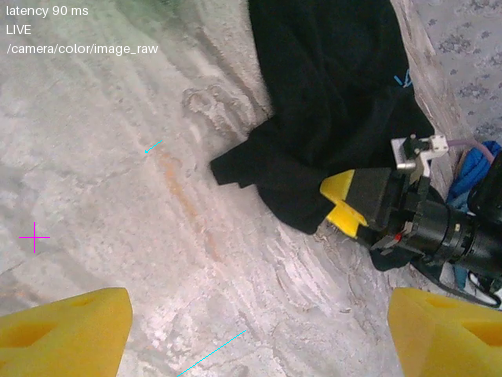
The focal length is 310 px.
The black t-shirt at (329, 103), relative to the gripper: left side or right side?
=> right
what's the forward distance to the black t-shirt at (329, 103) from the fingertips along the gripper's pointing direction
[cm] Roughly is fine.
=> 30
